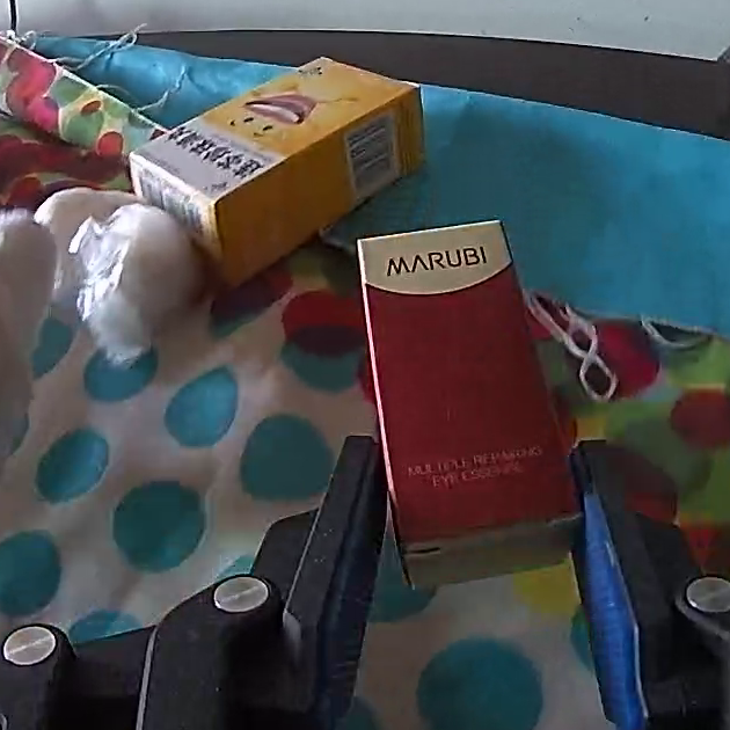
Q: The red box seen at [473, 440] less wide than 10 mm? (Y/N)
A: N
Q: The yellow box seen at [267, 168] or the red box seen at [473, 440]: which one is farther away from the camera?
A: The yellow box
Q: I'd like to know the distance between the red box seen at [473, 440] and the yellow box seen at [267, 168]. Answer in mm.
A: Approximately 117 mm
